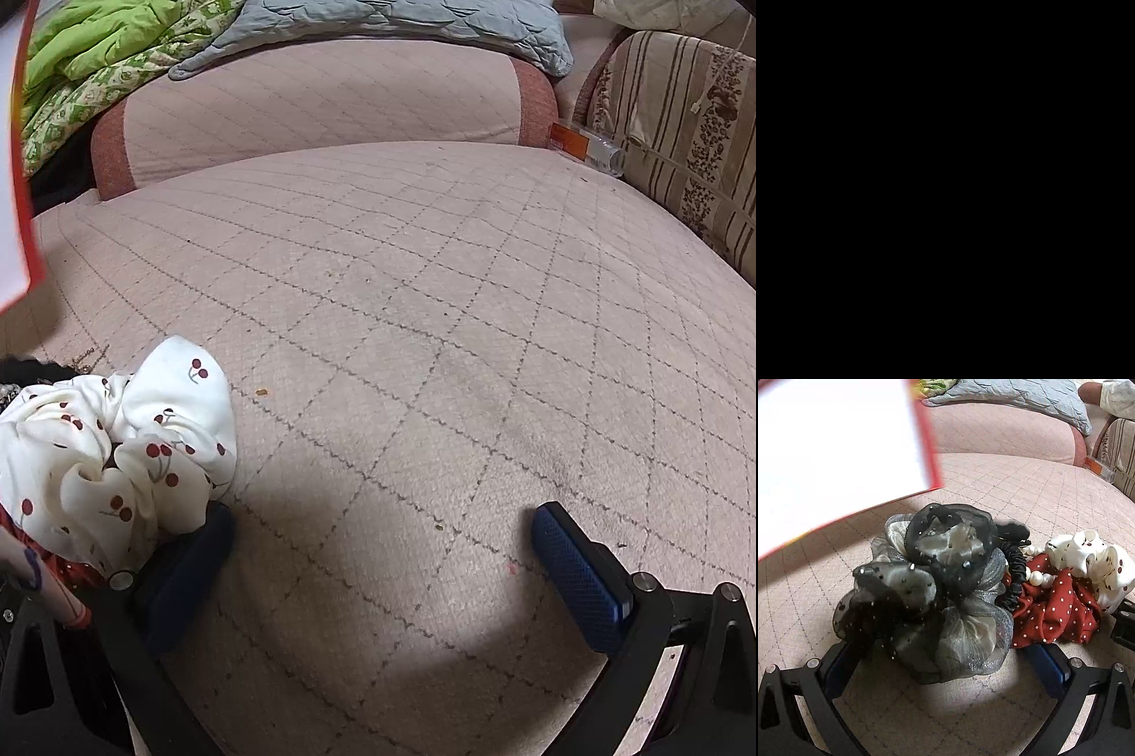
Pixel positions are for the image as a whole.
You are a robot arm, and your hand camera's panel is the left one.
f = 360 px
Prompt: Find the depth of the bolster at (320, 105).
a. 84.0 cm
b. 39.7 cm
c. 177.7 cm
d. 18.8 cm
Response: b. 39.7 cm

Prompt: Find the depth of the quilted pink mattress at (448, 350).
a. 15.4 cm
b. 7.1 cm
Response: a. 15.4 cm

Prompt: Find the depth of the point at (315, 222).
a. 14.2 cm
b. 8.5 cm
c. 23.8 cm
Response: c. 23.8 cm

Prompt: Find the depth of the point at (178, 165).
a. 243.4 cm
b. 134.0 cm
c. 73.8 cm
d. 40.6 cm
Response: d. 40.6 cm

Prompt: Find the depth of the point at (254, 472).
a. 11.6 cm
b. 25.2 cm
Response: a. 11.6 cm

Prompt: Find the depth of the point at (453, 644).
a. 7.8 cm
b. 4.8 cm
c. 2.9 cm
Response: a. 7.8 cm

